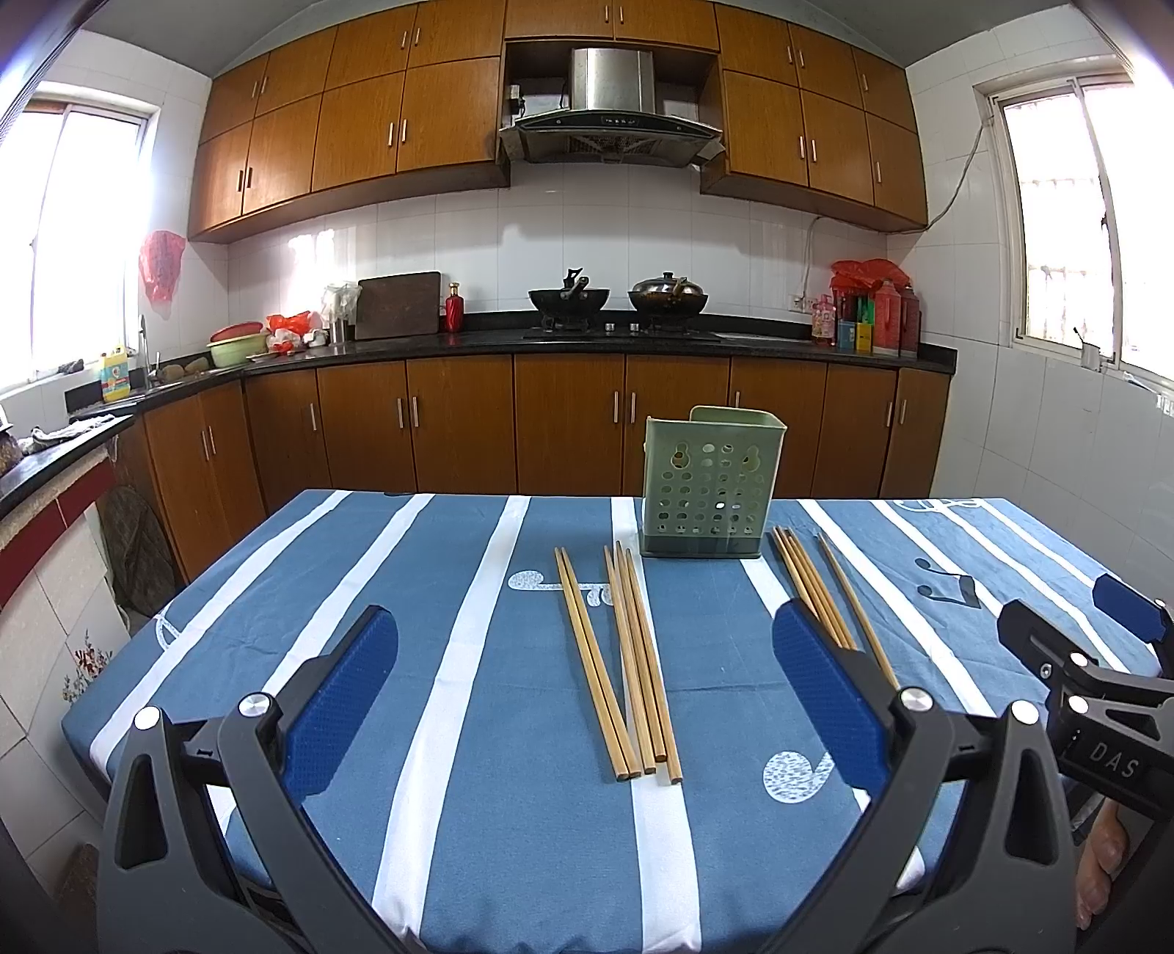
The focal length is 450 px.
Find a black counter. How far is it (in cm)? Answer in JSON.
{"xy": [587, 345], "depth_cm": 146.3}
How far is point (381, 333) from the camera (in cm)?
184.8
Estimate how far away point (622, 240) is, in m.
1.850
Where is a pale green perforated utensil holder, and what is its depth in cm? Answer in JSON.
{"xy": [711, 481], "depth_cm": 41.8}
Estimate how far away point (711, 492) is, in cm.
42.2
